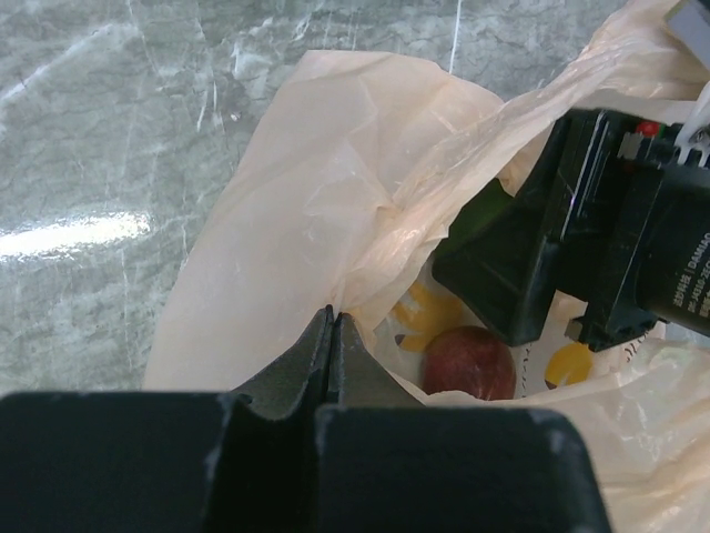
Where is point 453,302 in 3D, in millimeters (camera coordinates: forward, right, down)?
(280, 64, 21)

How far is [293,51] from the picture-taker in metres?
0.273

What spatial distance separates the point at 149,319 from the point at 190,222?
58 mm

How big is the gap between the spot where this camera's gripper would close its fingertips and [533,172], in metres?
0.104

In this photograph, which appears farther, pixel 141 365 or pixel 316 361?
pixel 141 365

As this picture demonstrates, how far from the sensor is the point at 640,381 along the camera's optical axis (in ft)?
0.696

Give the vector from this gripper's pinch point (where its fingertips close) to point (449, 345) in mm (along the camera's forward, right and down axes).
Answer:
(120, 66, 30)

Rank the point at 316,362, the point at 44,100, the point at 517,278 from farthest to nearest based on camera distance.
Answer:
1. the point at 44,100
2. the point at 517,278
3. the point at 316,362

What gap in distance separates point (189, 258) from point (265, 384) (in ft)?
0.594

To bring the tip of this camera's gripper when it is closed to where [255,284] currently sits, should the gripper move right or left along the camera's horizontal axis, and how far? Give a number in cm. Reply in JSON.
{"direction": "left", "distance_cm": 4.8}

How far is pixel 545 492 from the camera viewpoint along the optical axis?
3.0cm

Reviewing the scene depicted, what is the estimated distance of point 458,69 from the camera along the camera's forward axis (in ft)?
1.038

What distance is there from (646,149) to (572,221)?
0.114 feet

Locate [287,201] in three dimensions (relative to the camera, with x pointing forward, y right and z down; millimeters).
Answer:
(246, -37, -38)

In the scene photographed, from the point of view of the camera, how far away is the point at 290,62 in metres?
0.271

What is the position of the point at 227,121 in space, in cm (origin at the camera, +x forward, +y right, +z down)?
(25.7, -7.4, -8.8)

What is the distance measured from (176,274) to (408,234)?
147 mm

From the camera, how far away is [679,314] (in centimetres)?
16.3

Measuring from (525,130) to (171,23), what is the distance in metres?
0.208

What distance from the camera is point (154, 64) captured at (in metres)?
0.244

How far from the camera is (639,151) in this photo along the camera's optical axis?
0.158 metres

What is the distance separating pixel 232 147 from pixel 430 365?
180 millimetres

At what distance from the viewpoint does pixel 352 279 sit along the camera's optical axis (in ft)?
0.516

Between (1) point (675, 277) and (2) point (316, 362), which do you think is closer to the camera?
(2) point (316, 362)

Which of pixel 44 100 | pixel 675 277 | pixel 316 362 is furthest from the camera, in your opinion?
pixel 44 100

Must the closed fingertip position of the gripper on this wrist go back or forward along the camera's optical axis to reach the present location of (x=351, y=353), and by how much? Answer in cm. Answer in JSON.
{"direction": "back", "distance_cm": 4.6}

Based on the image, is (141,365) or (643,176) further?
(141,365)
